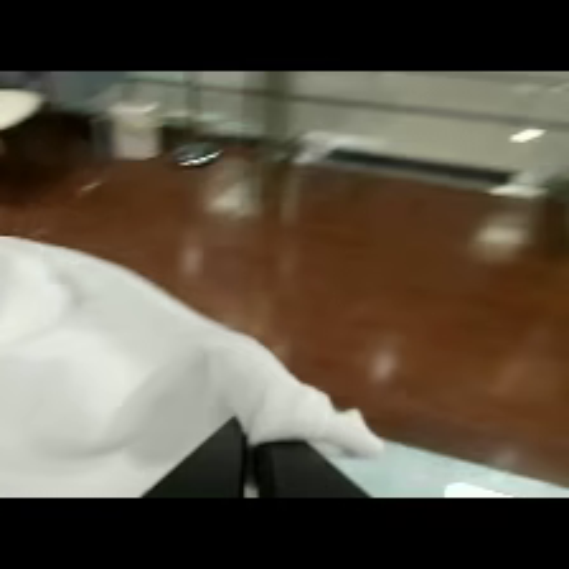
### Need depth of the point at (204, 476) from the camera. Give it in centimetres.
14.1 cm.

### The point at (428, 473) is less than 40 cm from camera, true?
No.

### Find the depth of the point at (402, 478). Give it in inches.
30.0 in.

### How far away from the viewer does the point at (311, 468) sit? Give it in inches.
5.9 in.

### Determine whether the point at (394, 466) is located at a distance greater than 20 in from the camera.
Yes.

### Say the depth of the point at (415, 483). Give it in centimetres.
75.8 cm.

